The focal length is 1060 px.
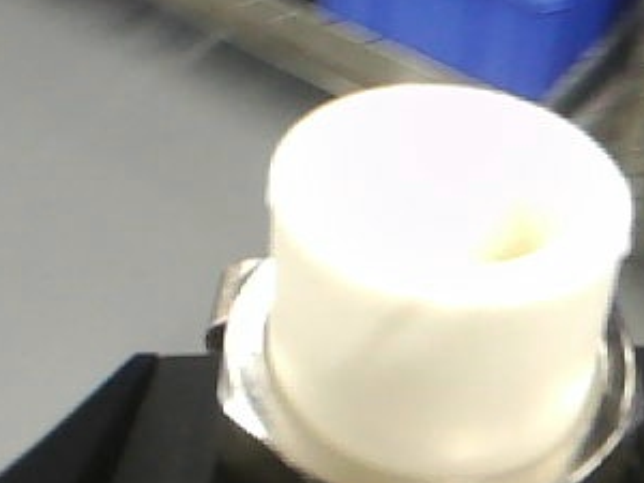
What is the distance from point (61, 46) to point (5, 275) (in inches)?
21.61

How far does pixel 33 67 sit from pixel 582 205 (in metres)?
1.864

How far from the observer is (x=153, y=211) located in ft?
5.064

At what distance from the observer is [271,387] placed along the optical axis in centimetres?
10.8

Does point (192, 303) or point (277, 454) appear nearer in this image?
point (277, 454)

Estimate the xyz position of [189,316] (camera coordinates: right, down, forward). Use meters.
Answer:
(-0.168, 0.094, 1.398)

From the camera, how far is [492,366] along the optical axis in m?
0.097

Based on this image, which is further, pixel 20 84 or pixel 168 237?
pixel 20 84

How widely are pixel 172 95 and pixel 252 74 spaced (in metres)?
0.134

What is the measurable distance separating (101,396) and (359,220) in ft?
0.120

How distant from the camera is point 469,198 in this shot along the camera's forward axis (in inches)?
4.28

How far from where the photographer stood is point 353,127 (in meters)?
0.114

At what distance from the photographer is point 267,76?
5.739ft

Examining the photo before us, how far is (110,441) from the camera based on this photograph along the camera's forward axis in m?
0.109

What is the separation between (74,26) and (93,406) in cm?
189.4

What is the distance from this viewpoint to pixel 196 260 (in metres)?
1.461

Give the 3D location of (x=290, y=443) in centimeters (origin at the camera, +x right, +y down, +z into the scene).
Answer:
(-0.3, 1.9, 10.5)

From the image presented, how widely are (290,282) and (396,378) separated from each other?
0.045 feet

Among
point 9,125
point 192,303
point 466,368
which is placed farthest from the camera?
point 9,125

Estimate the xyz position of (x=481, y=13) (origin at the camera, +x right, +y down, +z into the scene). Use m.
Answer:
(0.187, -0.266, 1.216)

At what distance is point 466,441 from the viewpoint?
10.0 cm

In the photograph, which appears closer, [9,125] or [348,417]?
[348,417]

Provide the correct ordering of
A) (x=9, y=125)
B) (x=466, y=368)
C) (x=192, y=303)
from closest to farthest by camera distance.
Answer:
(x=466, y=368)
(x=192, y=303)
(x=9, y=125)
